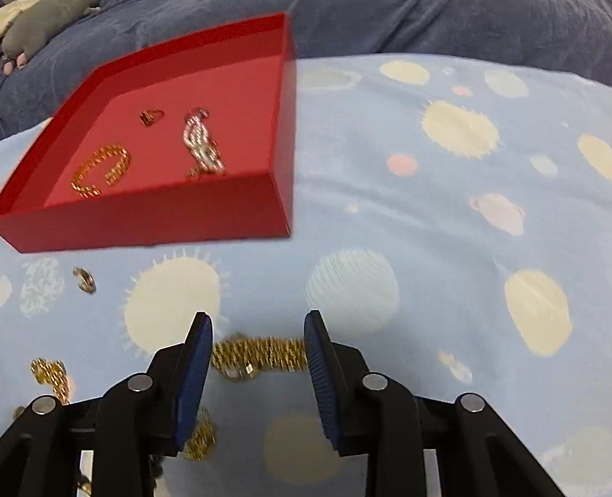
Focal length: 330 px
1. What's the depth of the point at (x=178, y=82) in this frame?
It's 31.1 centimeters away.
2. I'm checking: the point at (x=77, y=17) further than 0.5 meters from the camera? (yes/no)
yes
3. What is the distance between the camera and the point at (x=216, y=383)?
Maybe 14.2 centimeters.
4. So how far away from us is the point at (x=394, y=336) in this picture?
It's roughly 14.5 centimeters from the lens.
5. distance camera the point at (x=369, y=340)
14.6 centimeters from the camera.
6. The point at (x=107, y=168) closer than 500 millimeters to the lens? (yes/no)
yes
